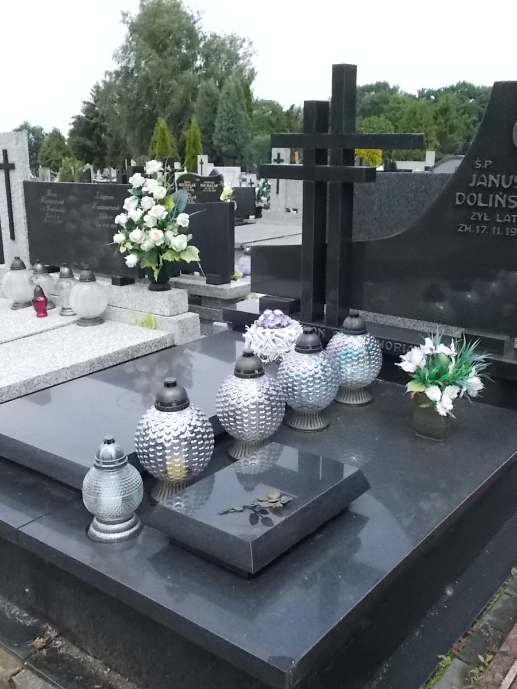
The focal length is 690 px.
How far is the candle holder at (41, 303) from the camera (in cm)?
453.7
